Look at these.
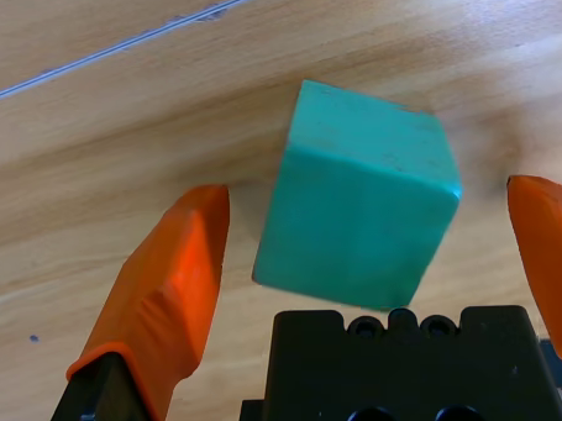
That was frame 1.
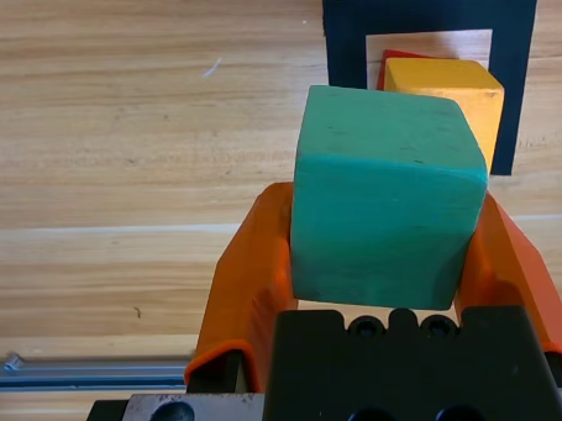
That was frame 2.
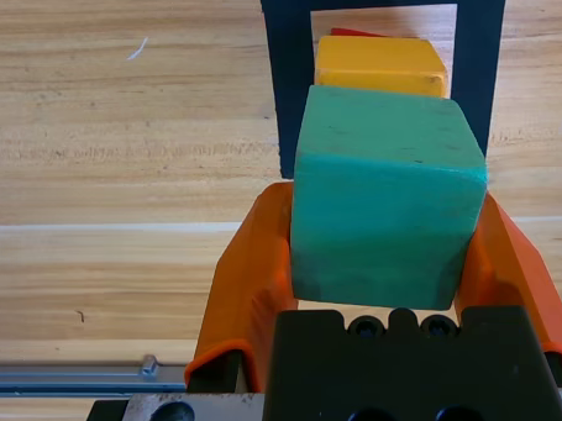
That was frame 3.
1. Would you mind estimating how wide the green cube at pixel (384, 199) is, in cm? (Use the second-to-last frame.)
4.1
